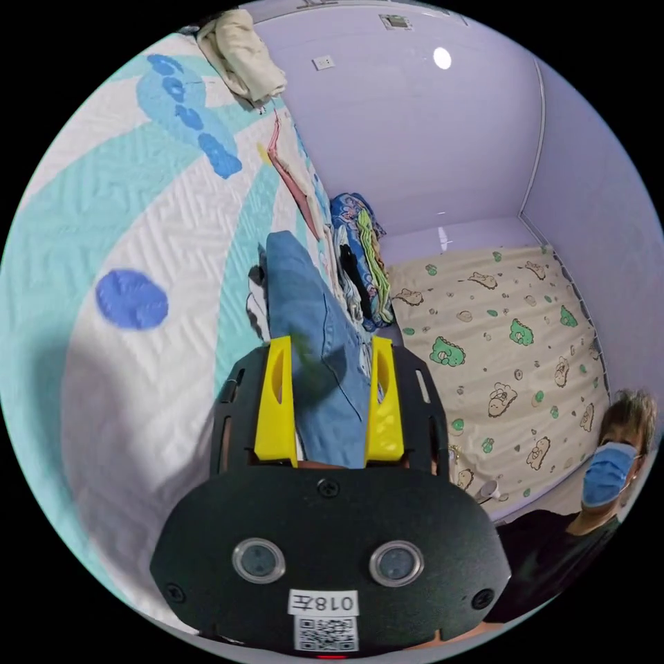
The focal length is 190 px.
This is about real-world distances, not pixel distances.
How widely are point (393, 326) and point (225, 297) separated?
179.3 centimetres

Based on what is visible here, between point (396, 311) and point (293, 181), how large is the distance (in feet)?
4.860

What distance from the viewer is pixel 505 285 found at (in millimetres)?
1473

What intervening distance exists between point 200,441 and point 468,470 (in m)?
1.884

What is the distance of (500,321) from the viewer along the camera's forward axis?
140.1cm

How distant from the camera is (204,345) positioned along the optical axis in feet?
0.433

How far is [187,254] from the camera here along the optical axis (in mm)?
128

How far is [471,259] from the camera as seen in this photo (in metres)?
1.706

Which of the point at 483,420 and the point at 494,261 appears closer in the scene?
the point at 483,420

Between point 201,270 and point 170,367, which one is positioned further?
point 201,270

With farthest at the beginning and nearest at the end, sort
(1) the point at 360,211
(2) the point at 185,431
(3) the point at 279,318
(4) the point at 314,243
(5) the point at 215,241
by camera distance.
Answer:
(1) the point at 360,211
(4) the point at 314,243
(3) the point at 279,318
(5) the point at 215,241
(2) the point at 185,431

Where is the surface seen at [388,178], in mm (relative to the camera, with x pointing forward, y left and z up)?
(1488, -535, 1569)

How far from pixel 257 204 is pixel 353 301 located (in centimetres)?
60.8

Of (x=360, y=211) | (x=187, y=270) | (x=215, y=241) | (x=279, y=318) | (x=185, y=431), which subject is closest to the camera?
(x=185, y=431)

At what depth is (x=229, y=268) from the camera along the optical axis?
0.609ft

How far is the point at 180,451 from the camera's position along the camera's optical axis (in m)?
0.085

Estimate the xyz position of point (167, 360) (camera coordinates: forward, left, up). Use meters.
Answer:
(0.097, 0.107, -0.014)

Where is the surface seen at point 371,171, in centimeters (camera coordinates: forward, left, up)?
(142.3, -35.8, 156.8)

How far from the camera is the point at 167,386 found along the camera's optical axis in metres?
0.092

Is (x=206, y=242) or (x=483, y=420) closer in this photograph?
(x=206, y=242)

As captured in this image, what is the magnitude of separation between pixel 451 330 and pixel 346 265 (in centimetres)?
120.7

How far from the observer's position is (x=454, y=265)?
5.738 ft

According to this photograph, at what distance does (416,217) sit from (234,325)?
2.529 meters
